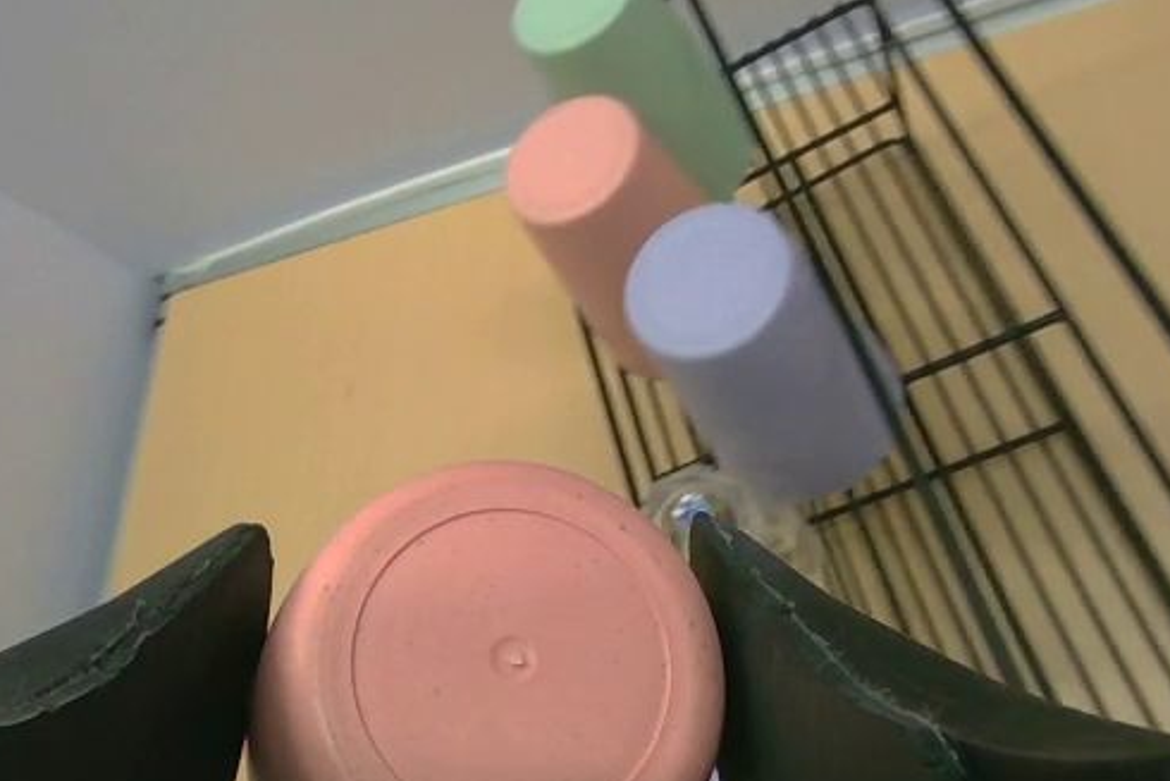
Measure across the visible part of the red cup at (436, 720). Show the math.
True size ≈ 5.6 cm
Edge pixels: (254, 720), (719, 720)
Size in pixels = 719 - 254 = 465 px
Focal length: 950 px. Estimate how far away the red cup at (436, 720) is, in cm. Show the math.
Depth = focal length · true size / size in pixels = 950 · 5.6 / 465 = 11.4 cm
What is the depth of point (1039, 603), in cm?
46.9
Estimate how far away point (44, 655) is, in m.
0.092
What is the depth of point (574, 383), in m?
0.663
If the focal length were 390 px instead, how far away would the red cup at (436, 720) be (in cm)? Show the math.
Depth = focal length · true size / size in pixels = 390 · 5.6 / 465 = 4.7 cm
